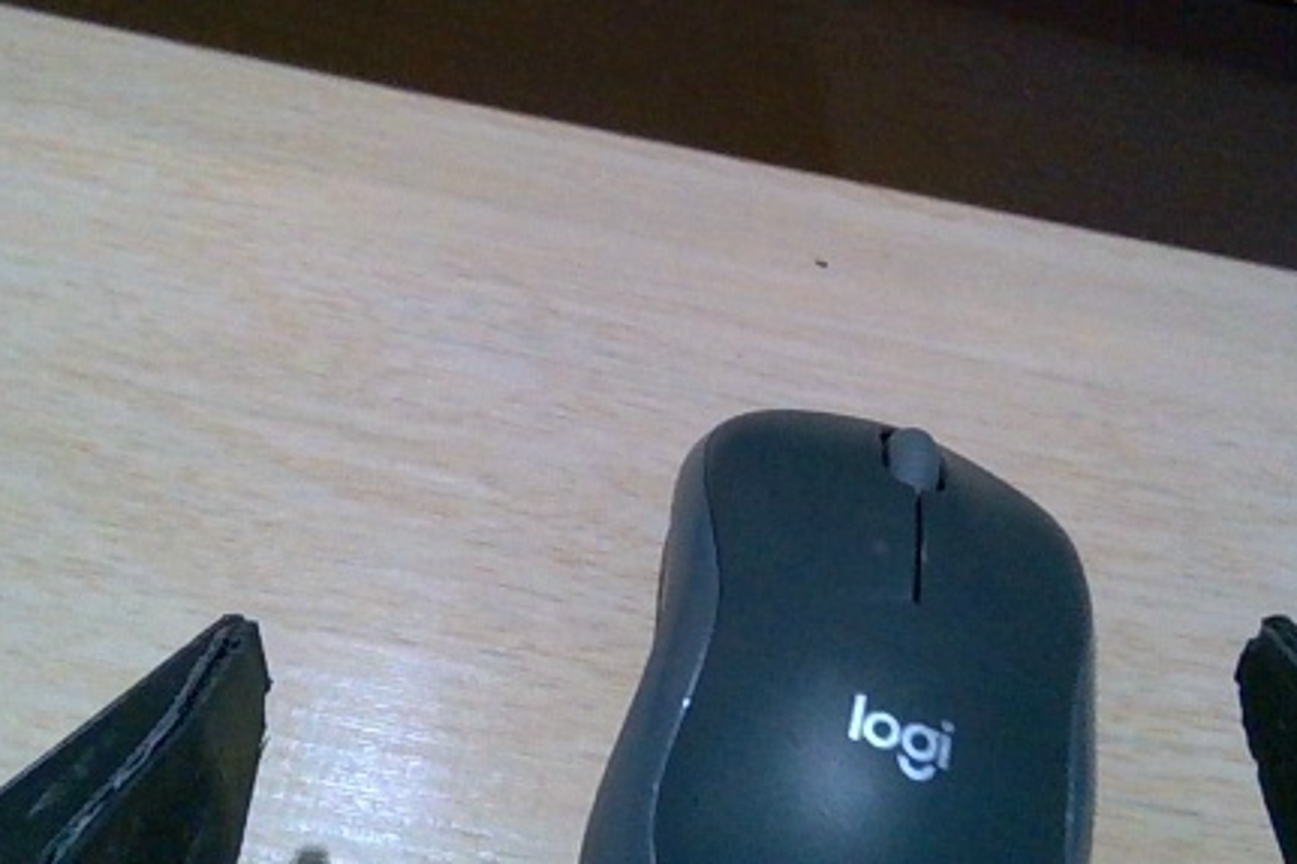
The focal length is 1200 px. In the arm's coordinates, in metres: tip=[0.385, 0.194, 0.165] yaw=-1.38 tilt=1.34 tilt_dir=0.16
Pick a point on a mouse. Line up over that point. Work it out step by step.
Mouse: at (859, 775)
Going straight down, the gripper lands at: (674, 836)
Gap right in the picture: about 0.018 m
Gap up in the picture: about 0.006 m
Picture right, in the arm's axes = (cos(yaw), sin(yaw)) = (cos(-1.38), sin(-1.38)) = (0.190, -0.982)
Picture up, in the arm's axes = (-sin(yaw), cos(yaw)) = (0.982, 0.190)
Move = gap right * picture right + gap up * picture up = 0.018 * (0.190, -0.982) + 0.006 * (0.982, 0.190) = (0.009, -0.017) m
Goal = tip + move = (0.385, 0.194) + (0.009, -0.017) = (0.394, 0.177) m
Length of the move = sqrt(0.009^2 + (-0.017)^2) = 0.019 m
Already lined up (within 0.02 m)? 0.019 < 0.02, so yes
